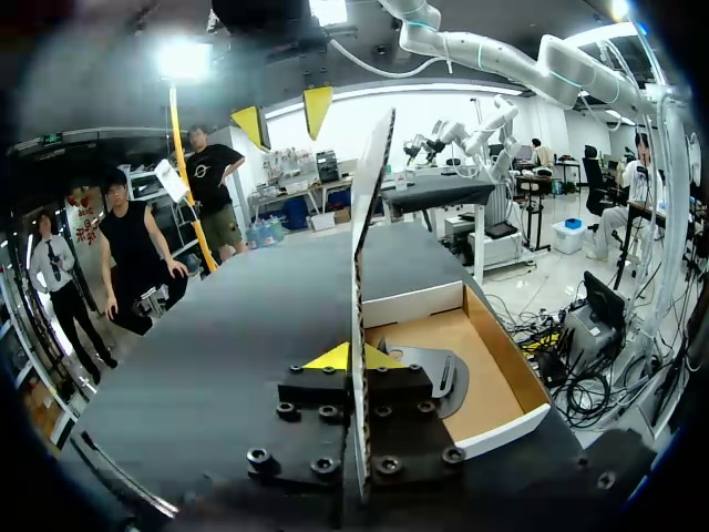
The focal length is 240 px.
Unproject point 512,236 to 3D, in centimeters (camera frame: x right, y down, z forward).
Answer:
(122.1, -18.7, 153.5)

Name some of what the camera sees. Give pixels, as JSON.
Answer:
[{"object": "ceiling lamp", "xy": [182, 59]}]

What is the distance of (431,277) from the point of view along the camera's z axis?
0.377 m

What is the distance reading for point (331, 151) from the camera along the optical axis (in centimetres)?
423.3

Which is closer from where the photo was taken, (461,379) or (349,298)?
(461,379)

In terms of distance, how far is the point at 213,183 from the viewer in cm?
198.5

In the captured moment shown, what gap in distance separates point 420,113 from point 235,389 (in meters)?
5.233

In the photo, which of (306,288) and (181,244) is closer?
(306,288)

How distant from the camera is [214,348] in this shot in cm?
29.7

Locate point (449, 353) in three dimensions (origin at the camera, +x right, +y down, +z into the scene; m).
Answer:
(0.090, 0.090, 0.202)

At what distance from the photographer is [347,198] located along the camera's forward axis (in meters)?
4.477

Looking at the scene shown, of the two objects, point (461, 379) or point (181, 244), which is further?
point (181, 244)

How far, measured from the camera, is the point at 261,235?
3695 millimetres

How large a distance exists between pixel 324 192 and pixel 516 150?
3.647 m

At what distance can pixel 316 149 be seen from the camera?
4.462m

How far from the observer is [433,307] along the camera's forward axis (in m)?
0.284

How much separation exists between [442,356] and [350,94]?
506.4 centimetres

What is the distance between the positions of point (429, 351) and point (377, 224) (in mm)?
2216
